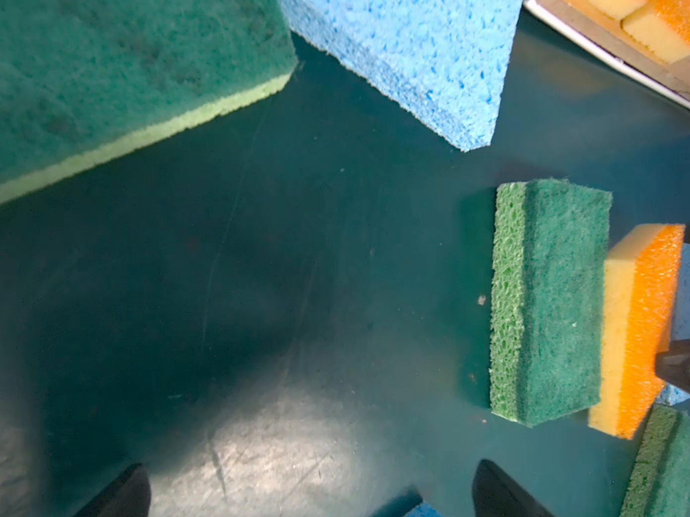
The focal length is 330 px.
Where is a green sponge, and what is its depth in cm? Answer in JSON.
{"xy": [549, 251], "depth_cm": 15.8}
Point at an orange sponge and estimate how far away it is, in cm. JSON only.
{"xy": [641, 266], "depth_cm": 18.3}
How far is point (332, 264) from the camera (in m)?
0.13
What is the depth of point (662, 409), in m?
0.26
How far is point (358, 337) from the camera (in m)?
0.14
